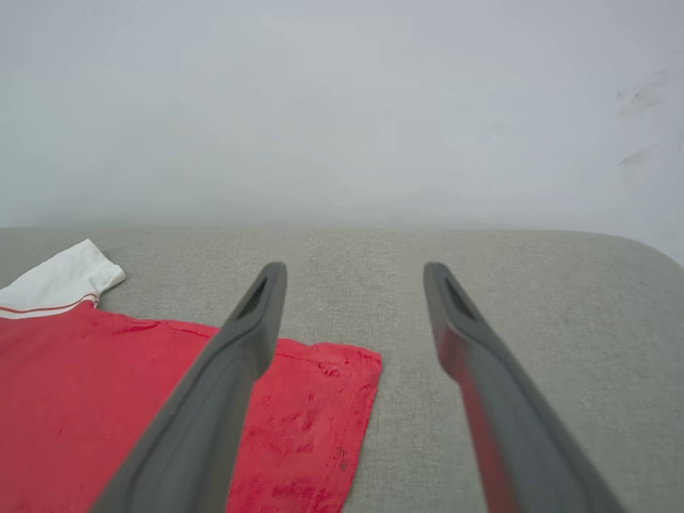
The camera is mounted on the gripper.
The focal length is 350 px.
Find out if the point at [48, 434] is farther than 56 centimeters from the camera No
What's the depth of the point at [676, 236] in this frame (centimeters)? 55.4 centimeters
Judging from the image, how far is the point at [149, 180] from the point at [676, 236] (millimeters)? 919 millimeters
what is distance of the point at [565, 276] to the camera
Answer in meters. 0.344 meters
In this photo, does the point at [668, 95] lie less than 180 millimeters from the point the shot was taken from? No
